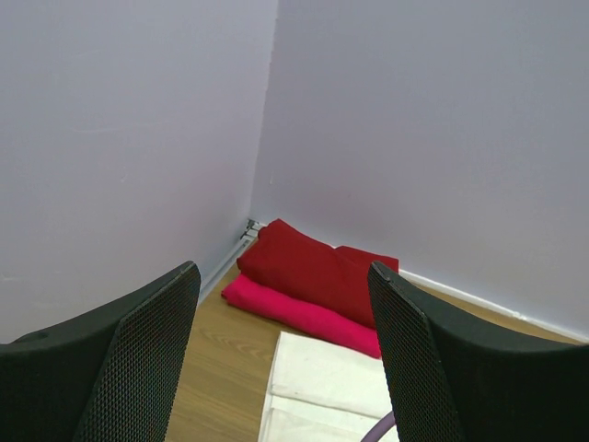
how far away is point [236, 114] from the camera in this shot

It's roughly 60.8 centimeters from the lens.

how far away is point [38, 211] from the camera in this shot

It's roughly 30.0 centimeters from the lens.

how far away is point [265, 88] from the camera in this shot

It's roughly 69.7 centimeters from the lens.

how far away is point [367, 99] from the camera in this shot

It's roughly 65.6 centimeters from the lens.

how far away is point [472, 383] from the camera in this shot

It's roughly 6.3 centimeters from the lens.

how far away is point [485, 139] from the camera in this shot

It's roughly 62.4 centimeters from the lens.

